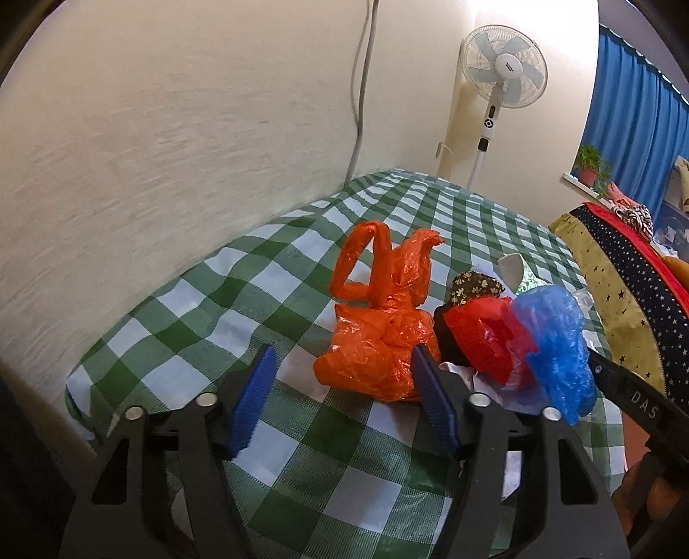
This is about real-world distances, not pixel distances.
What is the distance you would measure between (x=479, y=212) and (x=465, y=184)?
1112 mm

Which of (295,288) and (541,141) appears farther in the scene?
(541,141)

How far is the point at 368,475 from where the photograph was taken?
0.11 metres

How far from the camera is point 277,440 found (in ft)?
0.39

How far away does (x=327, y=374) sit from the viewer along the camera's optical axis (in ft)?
0.39

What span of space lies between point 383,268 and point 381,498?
12.5 centimetres

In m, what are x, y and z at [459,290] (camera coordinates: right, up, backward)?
(0.081, -0.006, -0.176)

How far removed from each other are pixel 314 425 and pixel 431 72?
33.42 inches

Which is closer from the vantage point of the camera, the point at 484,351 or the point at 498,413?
the point at 498,413

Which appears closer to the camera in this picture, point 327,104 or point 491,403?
point 491,403

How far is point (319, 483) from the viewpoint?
10.4cm

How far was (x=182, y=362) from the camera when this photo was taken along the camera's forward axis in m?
0.13

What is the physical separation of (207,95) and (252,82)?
0.05 meters

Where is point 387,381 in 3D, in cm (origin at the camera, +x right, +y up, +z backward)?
(2.1, -5.0, -12.5)

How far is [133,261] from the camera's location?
150 millimetres

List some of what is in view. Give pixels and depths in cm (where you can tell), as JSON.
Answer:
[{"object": "green-checked tablecloth", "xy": [207, 301], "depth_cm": 18.4}, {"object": "red bag", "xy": [487, 340], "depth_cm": 12.7}, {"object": "blue bag", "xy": [556, 344], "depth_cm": 9.5}, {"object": "crumpled orange plastic bag", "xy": [379, 327], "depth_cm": 14.0}, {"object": "standing fan", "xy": [504, 65]}]

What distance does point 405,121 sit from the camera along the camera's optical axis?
1.785 ft

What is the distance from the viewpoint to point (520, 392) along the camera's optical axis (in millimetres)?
108
